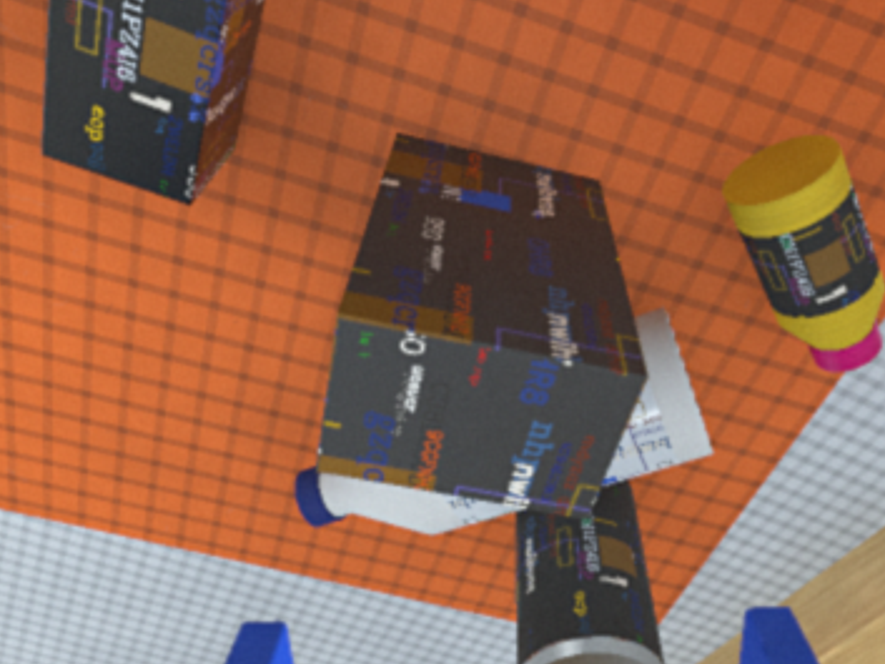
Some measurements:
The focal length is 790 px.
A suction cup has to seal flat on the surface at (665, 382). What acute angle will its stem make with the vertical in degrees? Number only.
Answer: 41
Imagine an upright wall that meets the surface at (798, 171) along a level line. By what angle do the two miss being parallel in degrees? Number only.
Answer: 0
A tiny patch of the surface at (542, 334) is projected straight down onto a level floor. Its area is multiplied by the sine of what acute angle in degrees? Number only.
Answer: 0
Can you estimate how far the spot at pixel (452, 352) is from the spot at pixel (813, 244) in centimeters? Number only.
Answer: 16.5
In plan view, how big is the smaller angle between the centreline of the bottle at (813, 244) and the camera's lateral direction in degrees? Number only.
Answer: 58
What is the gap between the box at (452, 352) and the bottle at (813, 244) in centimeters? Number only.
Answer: 4.7
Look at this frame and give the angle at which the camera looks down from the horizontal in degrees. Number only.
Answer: 57
